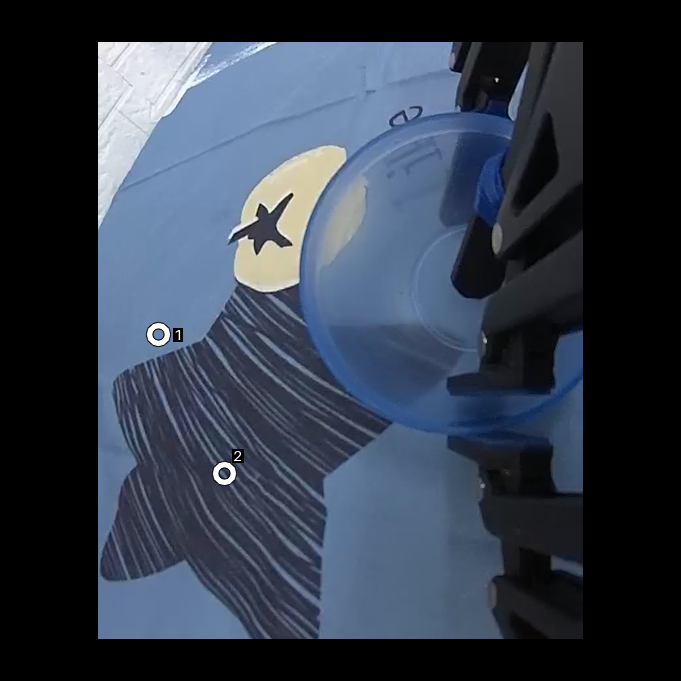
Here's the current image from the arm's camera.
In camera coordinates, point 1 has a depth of 12.2 inches.
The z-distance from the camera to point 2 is 8.9 inches.
